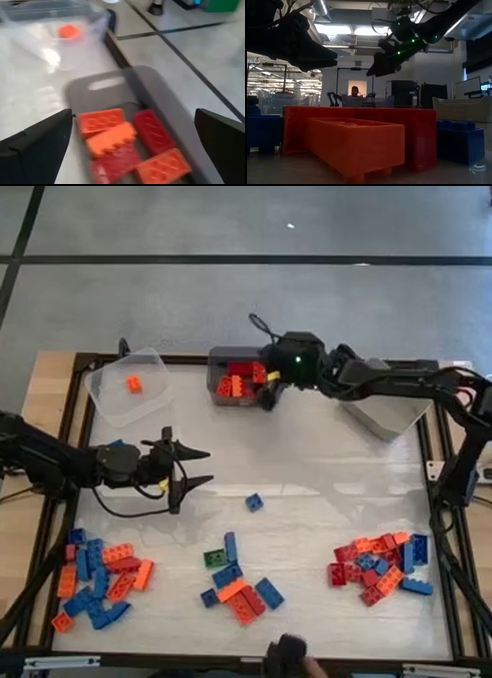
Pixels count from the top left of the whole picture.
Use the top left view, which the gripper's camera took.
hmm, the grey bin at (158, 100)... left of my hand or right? right
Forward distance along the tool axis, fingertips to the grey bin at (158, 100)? roughly 14.2 cm
